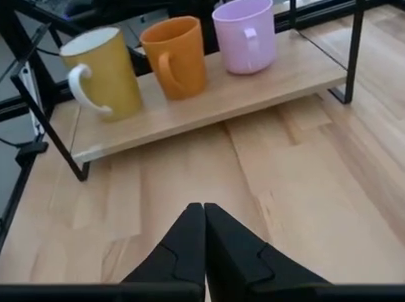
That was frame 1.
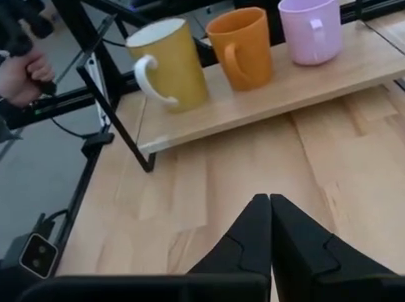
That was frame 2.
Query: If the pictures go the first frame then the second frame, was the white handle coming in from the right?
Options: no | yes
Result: no
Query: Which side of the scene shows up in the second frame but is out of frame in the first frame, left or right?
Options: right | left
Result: left
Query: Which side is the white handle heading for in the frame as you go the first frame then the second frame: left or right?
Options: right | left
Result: right
